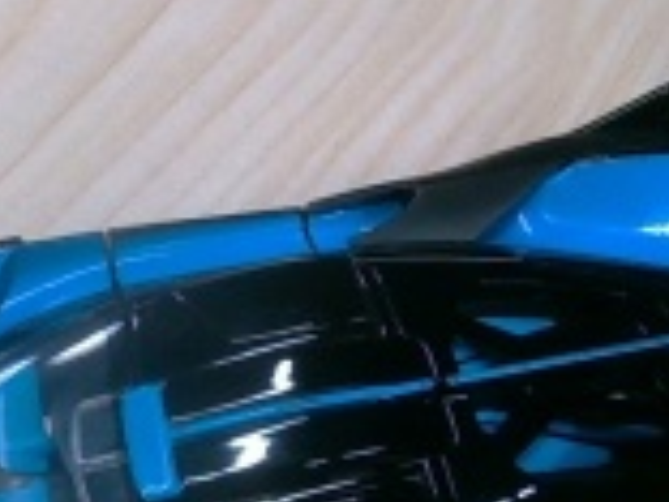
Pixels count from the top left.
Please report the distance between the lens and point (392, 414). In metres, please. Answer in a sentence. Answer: Along the camera's viewing axis, point (392, 414) is 0.091 m out.
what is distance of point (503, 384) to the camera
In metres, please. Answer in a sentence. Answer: The camera sees point (503, 384) at a depth of 0.097 m.
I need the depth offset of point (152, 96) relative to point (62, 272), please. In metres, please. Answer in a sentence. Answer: Seen from the camera, point (152, 96) lies further off than point (62, 272) by about 0.046 m.
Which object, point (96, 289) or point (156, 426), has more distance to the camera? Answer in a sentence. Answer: Of the pair point (96, 289) and point (156, 426), the one farther out is point (96, 289).
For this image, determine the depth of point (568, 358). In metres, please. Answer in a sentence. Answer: From where the picture was taken, point (568, 358) is about 0.100 m away.
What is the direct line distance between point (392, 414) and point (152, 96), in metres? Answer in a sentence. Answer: The segment joining point (392, 414) and point (152, 96) has a length of 0.083 m.
